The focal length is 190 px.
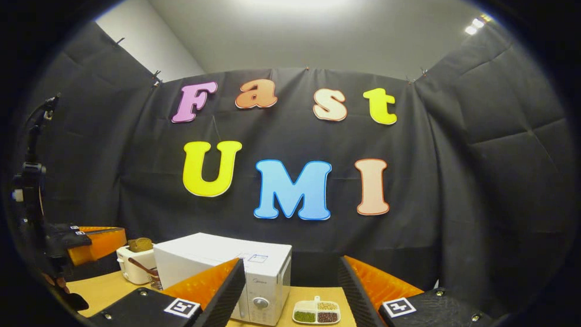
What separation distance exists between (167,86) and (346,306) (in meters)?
1.742

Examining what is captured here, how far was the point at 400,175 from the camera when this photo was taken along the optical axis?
0.803m

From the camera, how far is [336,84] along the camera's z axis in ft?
3.249

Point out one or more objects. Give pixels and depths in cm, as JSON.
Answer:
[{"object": "food dish", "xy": [316, 311], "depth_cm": 42.0}, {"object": "microwave", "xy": [208, 251], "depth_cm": 46.8}]

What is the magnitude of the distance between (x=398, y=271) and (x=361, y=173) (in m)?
0.589

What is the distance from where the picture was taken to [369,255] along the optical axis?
721 mm

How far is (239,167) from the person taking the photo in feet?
2.882

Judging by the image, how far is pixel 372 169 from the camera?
32.62 inches

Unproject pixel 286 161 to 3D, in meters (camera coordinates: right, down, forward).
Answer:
(-0.018, -0.011, 0.873)

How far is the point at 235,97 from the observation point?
0.998m

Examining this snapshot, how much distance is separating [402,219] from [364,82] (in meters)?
0.883

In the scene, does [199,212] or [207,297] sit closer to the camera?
[207,297]

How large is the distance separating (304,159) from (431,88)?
0.860 m

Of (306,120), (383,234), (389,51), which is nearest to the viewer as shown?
(383,234)

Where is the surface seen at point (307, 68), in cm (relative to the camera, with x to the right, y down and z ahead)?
(10.5, -67.9, 104.3)

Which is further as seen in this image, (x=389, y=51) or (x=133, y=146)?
(x=389, y=51)

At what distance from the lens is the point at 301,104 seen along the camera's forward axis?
95.6 cm

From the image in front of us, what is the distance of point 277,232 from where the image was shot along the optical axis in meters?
0.793
